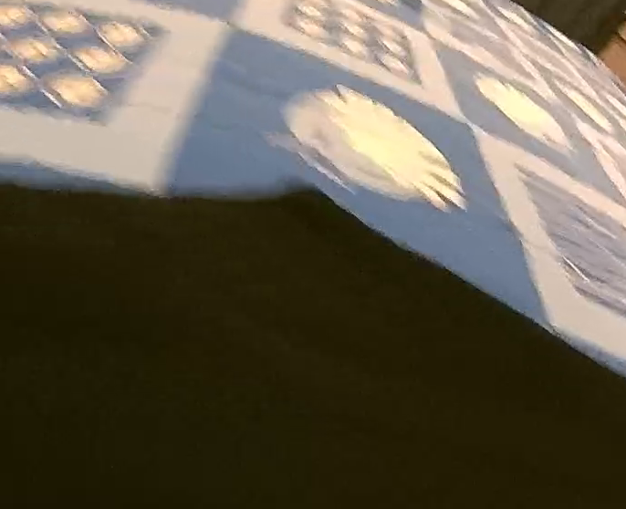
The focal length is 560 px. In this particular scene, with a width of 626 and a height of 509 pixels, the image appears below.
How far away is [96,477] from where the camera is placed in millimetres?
138

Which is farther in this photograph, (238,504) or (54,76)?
(54,76)

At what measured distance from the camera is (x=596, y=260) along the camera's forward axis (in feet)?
1.366

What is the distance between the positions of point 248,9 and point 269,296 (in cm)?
37.3

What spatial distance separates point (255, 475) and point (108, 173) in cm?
16.1

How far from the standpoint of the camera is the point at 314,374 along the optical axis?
0.201m

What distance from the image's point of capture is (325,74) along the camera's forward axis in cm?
43.8

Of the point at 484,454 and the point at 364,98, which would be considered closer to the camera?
the point at 484,454

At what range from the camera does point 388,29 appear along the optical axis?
61.9cm

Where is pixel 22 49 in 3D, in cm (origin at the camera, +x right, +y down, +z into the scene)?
(-18.7, -14.3, 31.2)

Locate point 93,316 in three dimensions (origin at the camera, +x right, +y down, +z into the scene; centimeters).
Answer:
(-7.4, 1.8, 17.8)

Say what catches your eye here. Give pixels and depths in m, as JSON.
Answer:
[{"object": "black pants", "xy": [214, 409], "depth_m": 0.172}, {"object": "bedspread", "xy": [233, 89], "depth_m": 0.358}]

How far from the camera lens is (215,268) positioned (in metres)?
0.217

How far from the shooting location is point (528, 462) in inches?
8.51

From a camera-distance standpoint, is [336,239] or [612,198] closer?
[336,239]

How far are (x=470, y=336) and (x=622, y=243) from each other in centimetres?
31.7

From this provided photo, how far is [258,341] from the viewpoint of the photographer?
200mm

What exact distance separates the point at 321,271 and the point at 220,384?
7.7 cm
